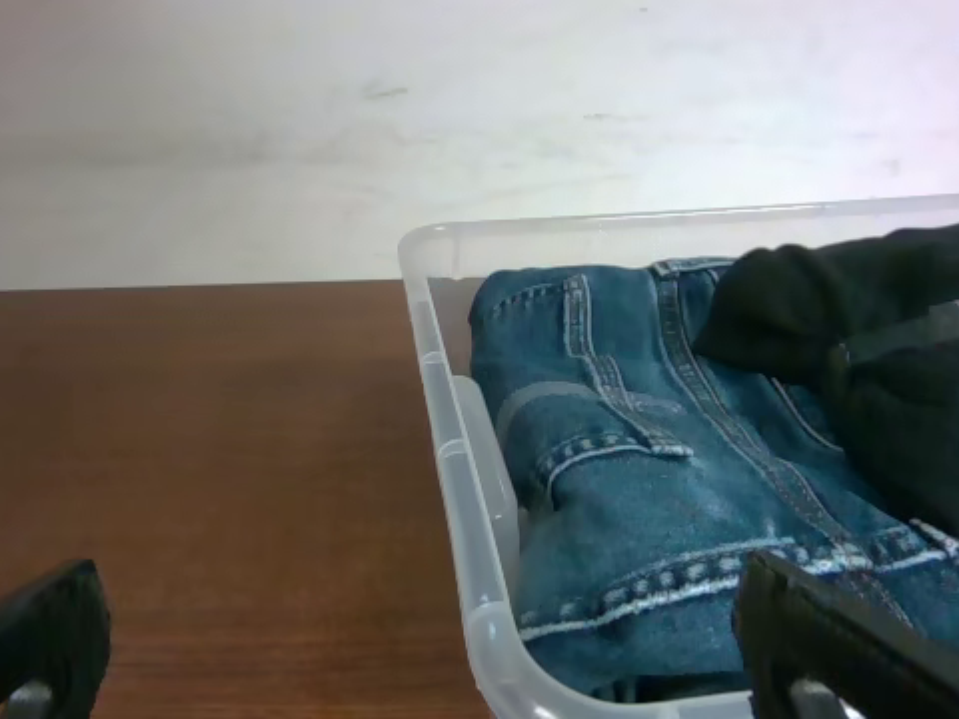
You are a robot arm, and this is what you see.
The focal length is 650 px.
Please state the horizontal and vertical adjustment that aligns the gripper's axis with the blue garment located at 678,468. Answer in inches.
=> right by 3.2, down by 2.0
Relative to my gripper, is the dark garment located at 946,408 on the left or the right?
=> right
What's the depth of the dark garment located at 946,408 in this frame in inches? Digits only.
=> 8.6
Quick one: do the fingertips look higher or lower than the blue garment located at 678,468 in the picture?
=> lower
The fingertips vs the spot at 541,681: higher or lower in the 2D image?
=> higher
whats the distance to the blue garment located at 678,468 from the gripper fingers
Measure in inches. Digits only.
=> 5.5
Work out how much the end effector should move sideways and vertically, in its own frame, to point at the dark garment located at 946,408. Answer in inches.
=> right by 7.0, down by 1.5
